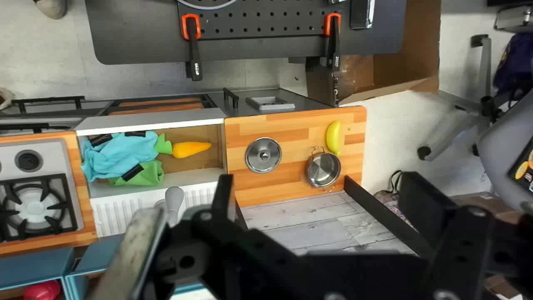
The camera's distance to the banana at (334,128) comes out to 83.0 centimeters.
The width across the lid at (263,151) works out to 9.7 centimeters.
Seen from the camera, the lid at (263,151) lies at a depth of 80.5 centimeters.
